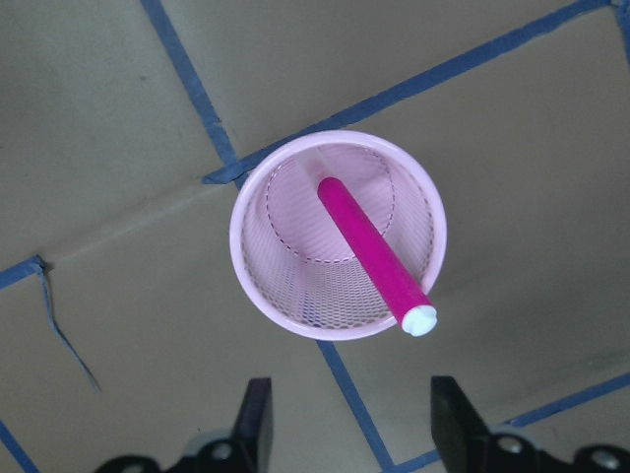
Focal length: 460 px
Query: To center the gripper on the pink cup near (300, 273), go left or right? Reply in plain English.
Result: Looks like left.
Query: Ignoring left-right and up-down, how far ahead of the fingers along the gripper's pointing direction is the pink cup near (300, 273)? (Unit: centimetres) Reply in plain English.
Result: Around 10.4 cm forward.
Query: How far do you have to raise or lower the gripper, in its own frame, to point straight at the pink cup near (300, 273)? (Unit: centimetres) Reply in plain English.
Result: Go 2.5 cm up.
